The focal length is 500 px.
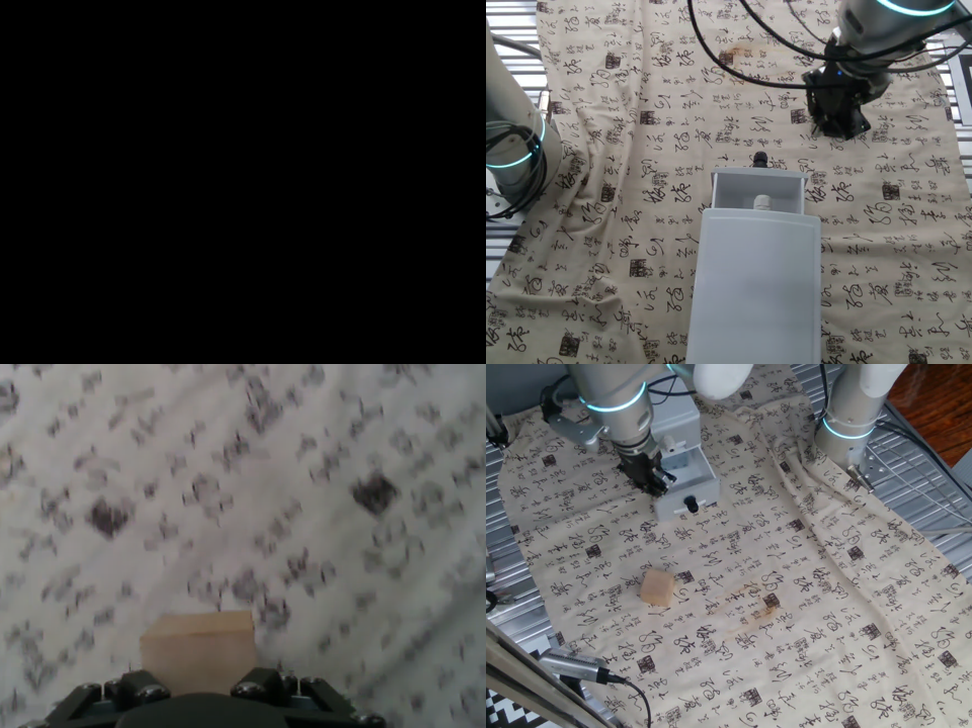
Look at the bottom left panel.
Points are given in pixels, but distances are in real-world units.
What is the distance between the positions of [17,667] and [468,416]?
0.45 m

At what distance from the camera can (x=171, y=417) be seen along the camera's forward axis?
0.43 m

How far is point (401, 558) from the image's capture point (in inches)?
17.29

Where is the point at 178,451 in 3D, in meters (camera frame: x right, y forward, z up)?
(-0.056, 0.429, 0.083)

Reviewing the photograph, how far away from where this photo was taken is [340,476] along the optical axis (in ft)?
1.42

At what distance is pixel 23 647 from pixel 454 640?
1.244 ft

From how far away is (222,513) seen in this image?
434mm

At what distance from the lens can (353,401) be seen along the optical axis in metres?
0.43

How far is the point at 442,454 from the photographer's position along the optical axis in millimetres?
433

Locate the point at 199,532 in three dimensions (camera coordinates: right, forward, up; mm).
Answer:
(-38, 436, 12)

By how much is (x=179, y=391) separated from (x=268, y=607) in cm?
20.2

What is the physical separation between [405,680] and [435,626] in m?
0.05

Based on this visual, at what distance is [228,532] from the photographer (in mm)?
436

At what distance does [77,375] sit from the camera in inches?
16.64

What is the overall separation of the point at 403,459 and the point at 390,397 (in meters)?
0.05

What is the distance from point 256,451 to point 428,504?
152 mm

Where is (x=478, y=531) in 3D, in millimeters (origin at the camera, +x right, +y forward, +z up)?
(197, 436, 12)

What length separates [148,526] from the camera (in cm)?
43.4
